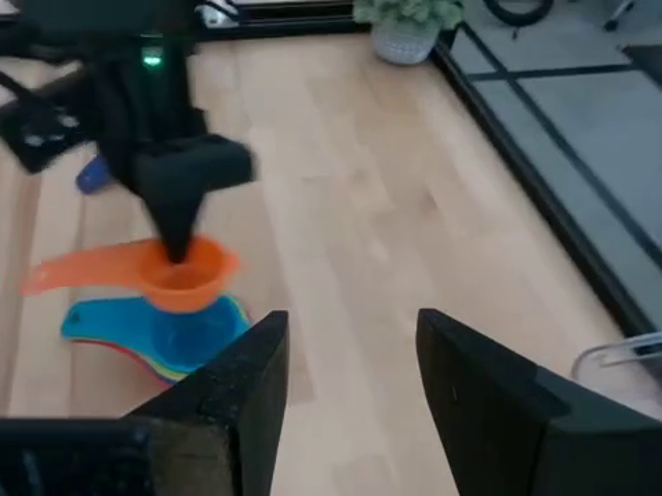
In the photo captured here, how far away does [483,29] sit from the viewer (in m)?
2.551

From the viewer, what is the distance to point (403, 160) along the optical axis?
21.41 inches

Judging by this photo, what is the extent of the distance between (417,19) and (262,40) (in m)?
0.233

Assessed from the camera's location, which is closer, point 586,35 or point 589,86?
point 589,86

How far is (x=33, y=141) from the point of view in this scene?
221 mm

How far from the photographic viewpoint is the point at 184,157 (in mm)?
211

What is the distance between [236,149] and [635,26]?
3370mm

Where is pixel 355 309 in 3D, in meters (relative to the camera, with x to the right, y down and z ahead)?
(0.021, 0.057, 0.413)

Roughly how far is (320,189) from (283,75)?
0.221 metres

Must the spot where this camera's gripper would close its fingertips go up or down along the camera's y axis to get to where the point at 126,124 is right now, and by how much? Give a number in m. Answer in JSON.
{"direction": "up", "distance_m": 0.088}

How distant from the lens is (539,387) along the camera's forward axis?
2.65 inches

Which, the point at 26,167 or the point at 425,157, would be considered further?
the point at 425,157

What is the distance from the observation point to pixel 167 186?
8.25 inches

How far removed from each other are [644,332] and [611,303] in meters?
0.037

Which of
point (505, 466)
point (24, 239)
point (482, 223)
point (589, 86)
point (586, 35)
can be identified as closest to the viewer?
point (505, 466)

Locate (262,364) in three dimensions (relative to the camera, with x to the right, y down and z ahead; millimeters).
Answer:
(-12, 20, 75)

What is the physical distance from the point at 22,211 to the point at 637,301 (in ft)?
2.002

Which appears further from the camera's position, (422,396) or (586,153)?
(586,153)

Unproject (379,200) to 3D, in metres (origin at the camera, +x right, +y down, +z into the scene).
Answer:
(0.053, -0.053, 0.500)

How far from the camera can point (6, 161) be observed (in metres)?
0.470

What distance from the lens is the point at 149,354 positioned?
12.06 inches

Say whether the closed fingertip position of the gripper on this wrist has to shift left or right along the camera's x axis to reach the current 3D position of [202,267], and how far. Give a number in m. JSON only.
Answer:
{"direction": "left", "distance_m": 0.092}

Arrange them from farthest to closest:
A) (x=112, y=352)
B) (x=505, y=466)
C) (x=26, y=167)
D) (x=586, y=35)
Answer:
1. (x=586, y=35)
2. (x=112, y=352)
3. (x=26, y=167)
4. (x=505, y=466)

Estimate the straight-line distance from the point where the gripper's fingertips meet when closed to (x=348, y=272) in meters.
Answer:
0.328

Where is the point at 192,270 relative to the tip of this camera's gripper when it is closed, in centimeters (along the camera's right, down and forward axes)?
(-9.8, -0.4, 18.5)

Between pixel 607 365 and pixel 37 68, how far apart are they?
29.08 inches

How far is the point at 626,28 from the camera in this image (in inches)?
106.82
